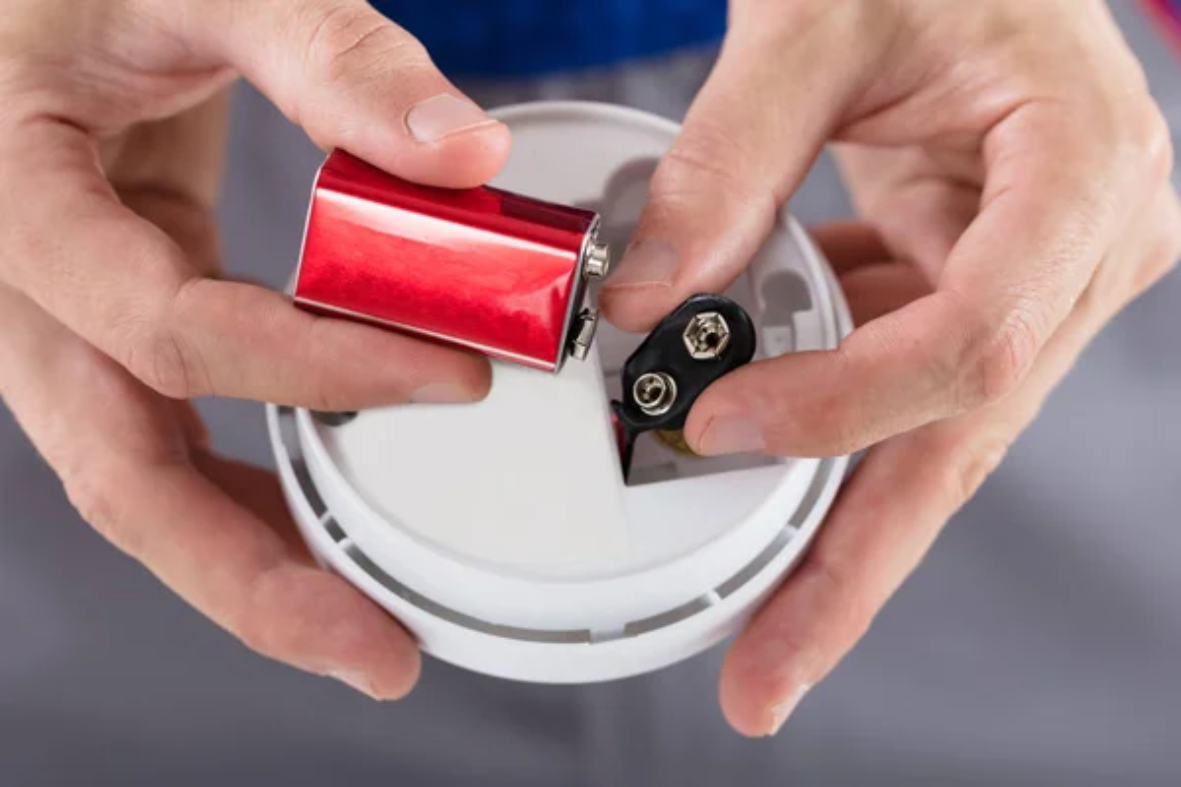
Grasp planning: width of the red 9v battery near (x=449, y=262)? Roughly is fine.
I'd put it at 2 cm.

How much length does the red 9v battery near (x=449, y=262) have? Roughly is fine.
Approximately 5 cm.

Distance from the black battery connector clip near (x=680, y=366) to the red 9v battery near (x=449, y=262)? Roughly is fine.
Approximately 4 cm.

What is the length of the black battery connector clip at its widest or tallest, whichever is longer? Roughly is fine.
My estimate is 3 cm.

